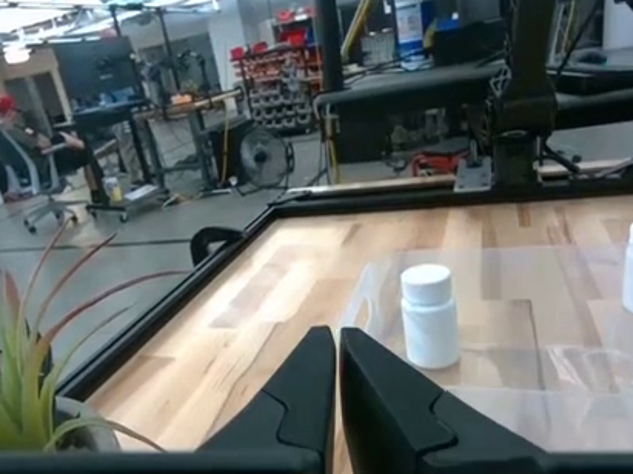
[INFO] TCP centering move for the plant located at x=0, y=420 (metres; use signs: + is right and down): [-0.095, +0.037]
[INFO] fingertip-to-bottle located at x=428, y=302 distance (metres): 0.257
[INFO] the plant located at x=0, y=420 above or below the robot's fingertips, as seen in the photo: below
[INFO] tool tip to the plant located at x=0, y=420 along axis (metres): 0.023
